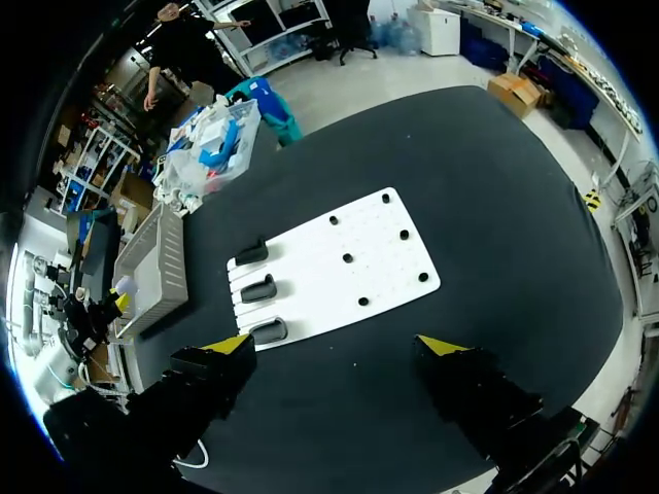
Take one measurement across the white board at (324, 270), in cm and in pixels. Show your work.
Actual size ~ 16.1 cm
Endpoints: (304, 223), (348, 326)
Size in the image = sqrt((348 - 304)**2 + (326 - 223)**2) = 112 px
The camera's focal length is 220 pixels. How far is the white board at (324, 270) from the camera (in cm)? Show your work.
Depth = focal length * actual size / size in the image = 220 * 16.1 / 112 = 31.6 cm
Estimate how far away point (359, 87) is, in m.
1.506
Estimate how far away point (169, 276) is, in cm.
33.8
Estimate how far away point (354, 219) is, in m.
0.303
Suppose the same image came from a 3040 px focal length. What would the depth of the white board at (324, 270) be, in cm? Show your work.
Depth = focal length * actual size / size in the image = 3040 * 16.1 / 112 = 437.0 cm
